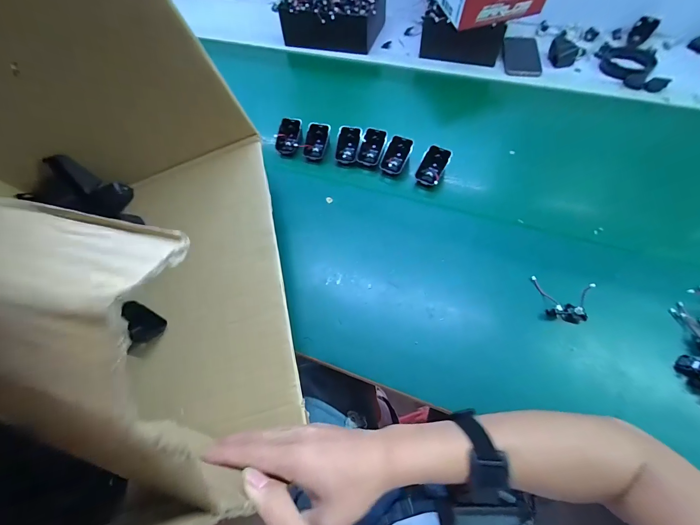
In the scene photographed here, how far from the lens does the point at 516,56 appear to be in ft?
2.408

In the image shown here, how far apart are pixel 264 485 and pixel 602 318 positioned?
1.512 feet

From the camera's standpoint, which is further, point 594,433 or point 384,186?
point 384,186

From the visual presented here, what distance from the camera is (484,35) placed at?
0.674 meters

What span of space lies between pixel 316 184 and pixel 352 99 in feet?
1.508

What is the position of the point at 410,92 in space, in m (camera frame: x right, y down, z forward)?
(0.178, -0.499, 0.895)

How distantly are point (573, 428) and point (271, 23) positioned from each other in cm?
99.0

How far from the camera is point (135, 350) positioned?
16.25 inches

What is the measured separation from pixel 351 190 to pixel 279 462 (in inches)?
18.82

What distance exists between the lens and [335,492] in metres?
0.249

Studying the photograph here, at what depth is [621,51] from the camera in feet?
2.444

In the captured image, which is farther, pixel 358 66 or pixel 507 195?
pixel 507 195

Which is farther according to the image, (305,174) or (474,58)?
(474,58)

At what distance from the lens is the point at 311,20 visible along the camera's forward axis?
75.8 centimetres

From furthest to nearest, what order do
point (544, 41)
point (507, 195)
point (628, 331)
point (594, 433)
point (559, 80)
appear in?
1. point (507, 195)
2. point (544, 41)
3. point (559, 80)
4. point (628, 331)
5. point (594, 433)

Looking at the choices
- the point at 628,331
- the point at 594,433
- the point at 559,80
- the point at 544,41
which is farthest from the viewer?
the point at 544,41

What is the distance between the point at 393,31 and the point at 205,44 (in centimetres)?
48.7

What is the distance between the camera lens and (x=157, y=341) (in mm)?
426

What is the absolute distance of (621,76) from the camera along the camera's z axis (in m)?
0.671

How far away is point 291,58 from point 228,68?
17.1 cm

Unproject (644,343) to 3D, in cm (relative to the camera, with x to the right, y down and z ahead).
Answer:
(38.3, 10.5, 39.7)

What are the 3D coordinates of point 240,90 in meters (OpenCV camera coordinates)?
(-0.312, -0.493, 0.874)

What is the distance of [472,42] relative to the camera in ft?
2.257
